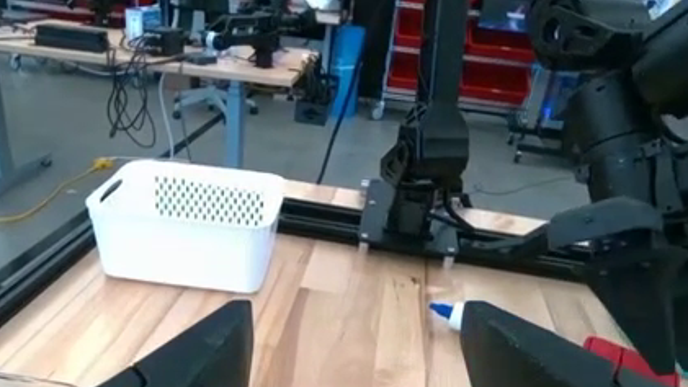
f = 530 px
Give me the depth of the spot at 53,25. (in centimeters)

199.6 centimeters.

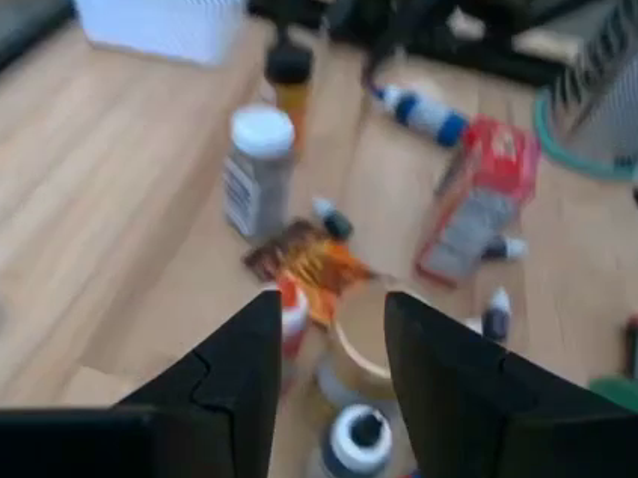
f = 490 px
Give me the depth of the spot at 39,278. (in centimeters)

36.4 centimeters.

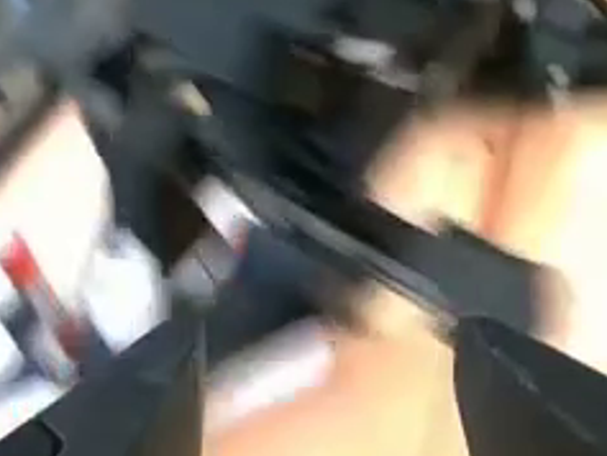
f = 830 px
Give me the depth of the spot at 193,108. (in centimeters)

23.7 centimeters.

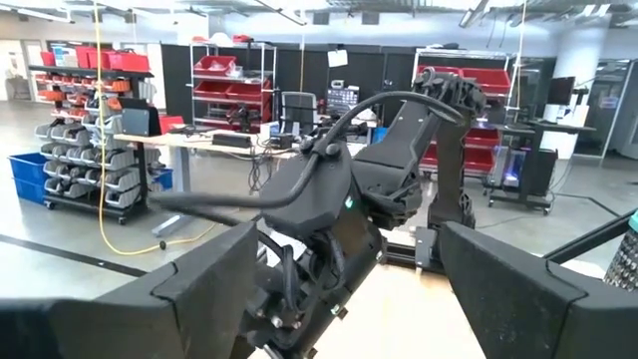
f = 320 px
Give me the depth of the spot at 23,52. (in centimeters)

442.5 centimeters.

